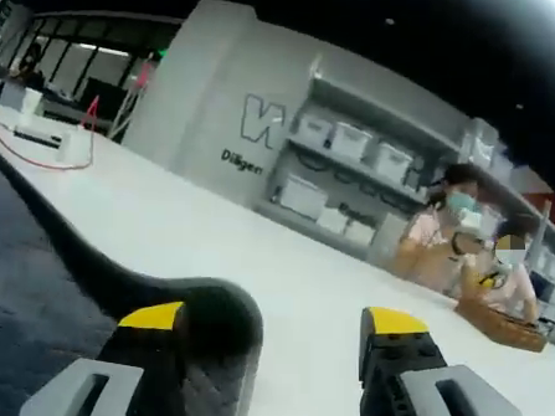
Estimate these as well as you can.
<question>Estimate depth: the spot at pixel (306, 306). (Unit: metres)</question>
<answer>Around 0.308 m</answer>
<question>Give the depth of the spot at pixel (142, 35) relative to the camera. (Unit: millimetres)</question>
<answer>Around 2820 mm</answer>
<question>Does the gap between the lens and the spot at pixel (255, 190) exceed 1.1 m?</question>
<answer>Yes</answer>
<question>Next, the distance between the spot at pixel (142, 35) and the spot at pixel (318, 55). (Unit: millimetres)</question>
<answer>Around 2572 mm</answer>
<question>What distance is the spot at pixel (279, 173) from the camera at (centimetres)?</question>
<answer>Around 222.7 cm</answer>
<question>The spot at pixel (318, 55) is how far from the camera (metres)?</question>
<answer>Around 2.487 m</answer>
